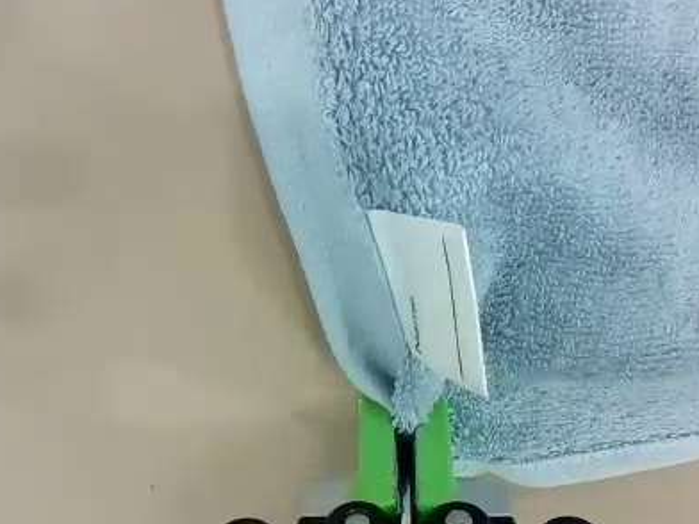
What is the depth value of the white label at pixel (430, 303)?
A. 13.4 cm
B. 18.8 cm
A.
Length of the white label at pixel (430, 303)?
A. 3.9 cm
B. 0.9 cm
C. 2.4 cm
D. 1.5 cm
A.
